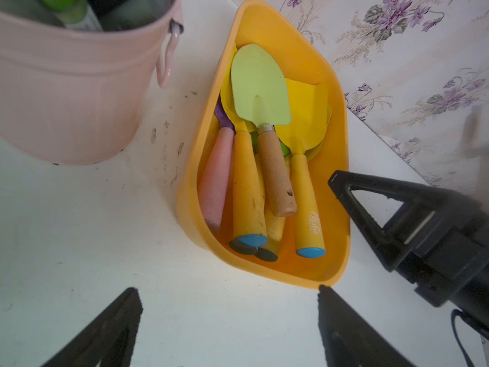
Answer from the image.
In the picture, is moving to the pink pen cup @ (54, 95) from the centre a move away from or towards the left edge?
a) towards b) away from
a
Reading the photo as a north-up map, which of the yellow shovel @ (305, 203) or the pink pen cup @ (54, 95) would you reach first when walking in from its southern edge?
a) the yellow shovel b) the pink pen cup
a
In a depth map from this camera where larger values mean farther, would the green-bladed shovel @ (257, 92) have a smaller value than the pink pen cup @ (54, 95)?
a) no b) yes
a
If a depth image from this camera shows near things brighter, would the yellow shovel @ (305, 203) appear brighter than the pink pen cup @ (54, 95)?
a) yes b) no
b
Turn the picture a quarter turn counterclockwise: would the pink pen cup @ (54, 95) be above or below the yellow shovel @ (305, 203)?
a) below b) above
a
